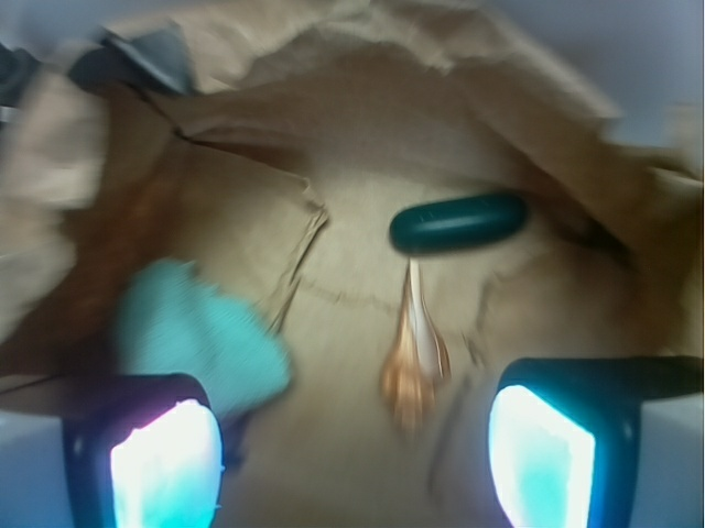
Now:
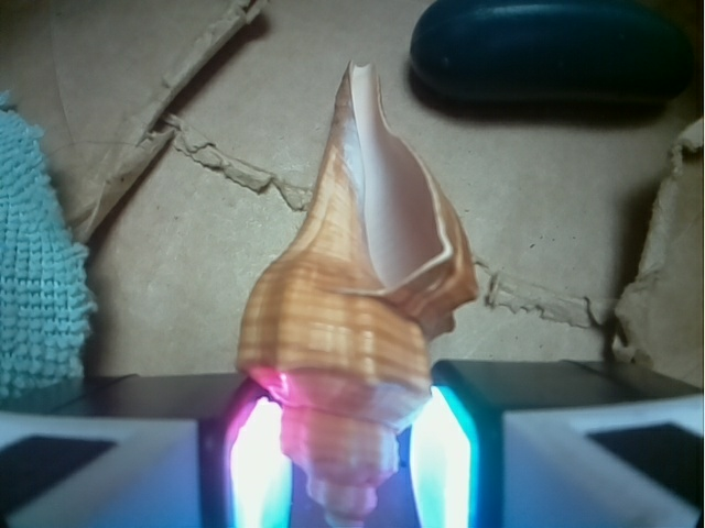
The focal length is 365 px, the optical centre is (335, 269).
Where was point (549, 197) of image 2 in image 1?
[451, 287]
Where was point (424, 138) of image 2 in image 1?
[397, 267]
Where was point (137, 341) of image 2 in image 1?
[303, 357]
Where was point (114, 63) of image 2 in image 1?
[270, 251]
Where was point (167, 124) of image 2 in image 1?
[297, 276]
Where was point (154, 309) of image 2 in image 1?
[306, 347]
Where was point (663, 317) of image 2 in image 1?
[494, 337]
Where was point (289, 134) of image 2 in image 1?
[343, 274]
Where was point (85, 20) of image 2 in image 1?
[251, 229]
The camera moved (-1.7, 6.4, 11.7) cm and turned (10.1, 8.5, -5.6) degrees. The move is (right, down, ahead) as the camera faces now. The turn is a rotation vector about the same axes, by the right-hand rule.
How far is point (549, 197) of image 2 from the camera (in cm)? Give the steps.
In image 1: (451, 287)
Lens distortion: small
Corrected for the turn = (451, 287) rotated by (-10.1, -8.5, 5.6) degrees = (390, 360)
Parallax in y = 360 - 197 = 163 px
Pixels from centre = 360 - 269 = 91 px
Depth = (focal length · move down - pixels from centre · move ahead) / parallax = (365 · 6.4 - 91 · 11.7) / 163 = (2336 - 1064.7) / 163 = 1271.3 / 163 = 7.8 cm
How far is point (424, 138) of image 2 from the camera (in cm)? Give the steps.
In image 1: (397, 267)
Lens distortion: small
Corrected for the turn = (397, 267) rotated by (-10.1, -8.5, 5.6) degrees = (339, 335)
Parallax in y = 335 - 138 = 197 px
Pixels from centre = 335 - 269 = 66 px
Depth = (focal length · move down - pixels from centre · move ahead) / parallax = (365 · 6.4 - 66 · 11.7) / 197 = (2336 - 772.2) / 197 = 1563.8 / 197 = 7.9 cm
